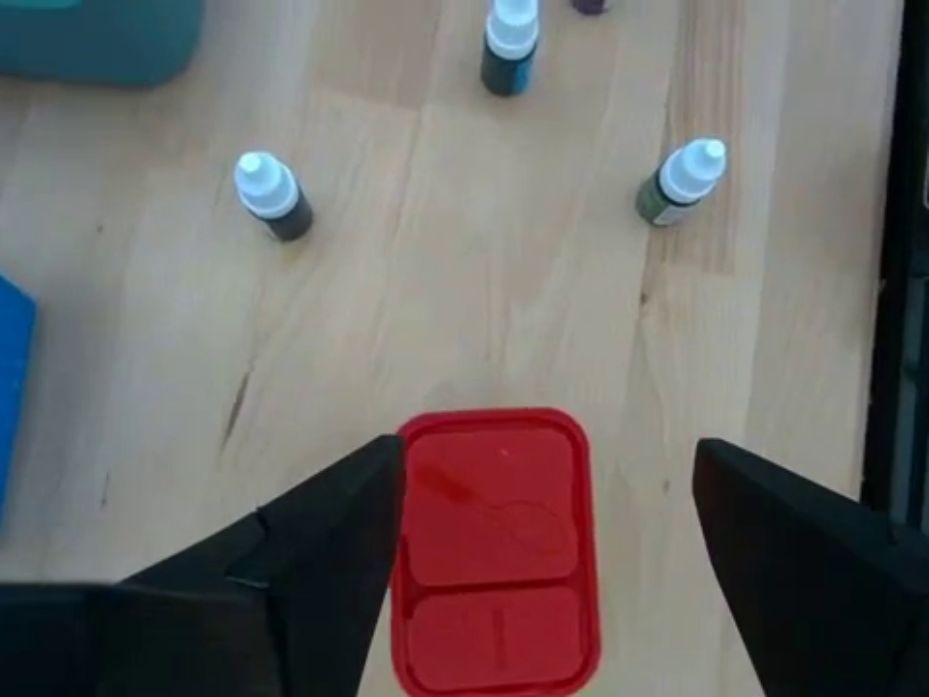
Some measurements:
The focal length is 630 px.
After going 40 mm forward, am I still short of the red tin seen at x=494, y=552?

no

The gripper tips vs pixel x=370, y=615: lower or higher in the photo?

higher

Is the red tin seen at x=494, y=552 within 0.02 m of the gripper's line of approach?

no

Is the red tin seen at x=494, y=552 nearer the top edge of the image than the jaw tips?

no

